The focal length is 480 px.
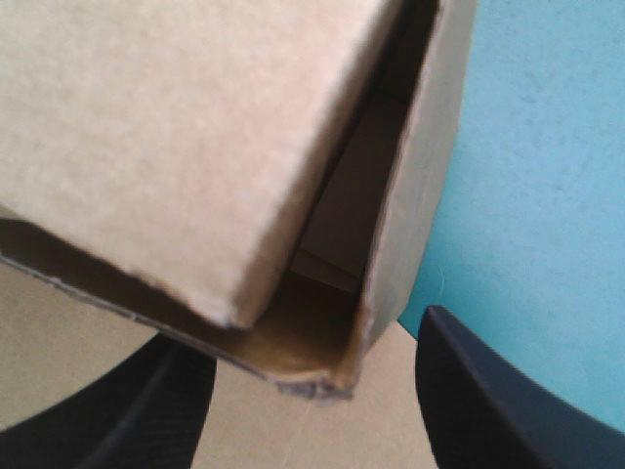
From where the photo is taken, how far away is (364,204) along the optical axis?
259 millimetres

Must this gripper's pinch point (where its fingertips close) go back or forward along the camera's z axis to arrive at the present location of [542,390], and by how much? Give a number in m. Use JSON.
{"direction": "back", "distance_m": 0.039}

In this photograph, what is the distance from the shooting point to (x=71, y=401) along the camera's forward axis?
0.076 metres

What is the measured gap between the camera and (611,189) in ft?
0.767

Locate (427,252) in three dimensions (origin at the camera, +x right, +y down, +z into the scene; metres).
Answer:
(0.060, 0.021, 0.251)

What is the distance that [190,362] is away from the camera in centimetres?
9.9

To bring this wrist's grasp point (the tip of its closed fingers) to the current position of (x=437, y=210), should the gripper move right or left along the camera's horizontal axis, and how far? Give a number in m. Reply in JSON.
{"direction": "right", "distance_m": 0.065}

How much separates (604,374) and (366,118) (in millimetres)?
169

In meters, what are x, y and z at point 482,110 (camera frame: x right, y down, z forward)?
(0.089, -0.052, 0.251)

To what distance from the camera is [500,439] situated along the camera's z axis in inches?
2.89

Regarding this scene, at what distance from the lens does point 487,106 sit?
0.821 ft

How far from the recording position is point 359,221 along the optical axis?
0.259m

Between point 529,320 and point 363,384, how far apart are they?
0.290 feet

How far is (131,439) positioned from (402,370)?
199 millimetres

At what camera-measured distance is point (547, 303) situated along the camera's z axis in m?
0.235

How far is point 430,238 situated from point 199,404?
0.558 feet

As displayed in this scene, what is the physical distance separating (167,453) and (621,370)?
0.724ft

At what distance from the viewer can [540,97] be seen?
24.5 cm

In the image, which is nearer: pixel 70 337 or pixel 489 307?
pixel 489 307

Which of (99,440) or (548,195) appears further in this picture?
(548,195)

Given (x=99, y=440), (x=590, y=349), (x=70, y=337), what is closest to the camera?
(x=99, y=440)

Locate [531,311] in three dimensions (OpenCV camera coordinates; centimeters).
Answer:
(10.7, 4.8, 23.7)

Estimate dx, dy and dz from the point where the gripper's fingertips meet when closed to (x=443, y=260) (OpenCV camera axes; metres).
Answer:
(0.067, -0.007, 0.126)

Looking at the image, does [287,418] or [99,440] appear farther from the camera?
[287,418]

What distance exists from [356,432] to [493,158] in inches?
6.18

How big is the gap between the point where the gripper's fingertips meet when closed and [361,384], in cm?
14.4

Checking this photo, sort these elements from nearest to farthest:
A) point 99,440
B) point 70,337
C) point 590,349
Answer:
point 99,440 < point 590,349 < point 70,337
